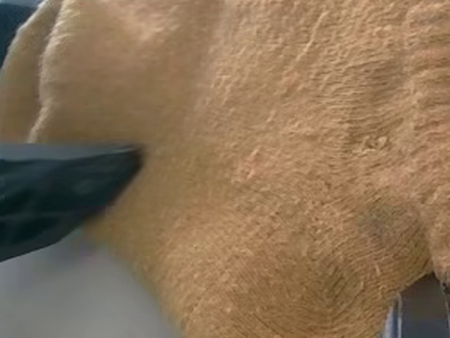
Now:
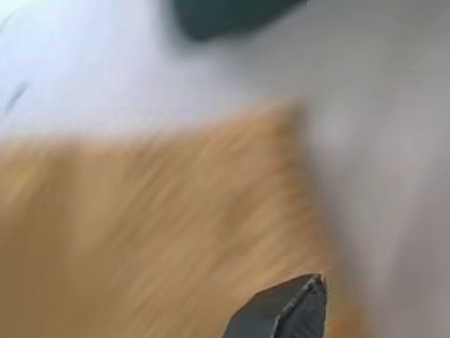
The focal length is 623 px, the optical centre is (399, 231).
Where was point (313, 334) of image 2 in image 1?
on the gripper
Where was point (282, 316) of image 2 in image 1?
on the gripper
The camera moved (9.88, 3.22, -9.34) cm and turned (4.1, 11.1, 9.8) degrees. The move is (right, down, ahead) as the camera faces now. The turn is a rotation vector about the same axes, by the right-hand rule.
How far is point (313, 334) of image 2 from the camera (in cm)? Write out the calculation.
Match in image 1: it moves with the camera, so can't triangulate
Estimated depth: about 9.0 cm
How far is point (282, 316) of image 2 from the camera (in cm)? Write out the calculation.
Match in image 1: it moves with the camera, so can't triangulate
Estimated depth: about 7.7 cm
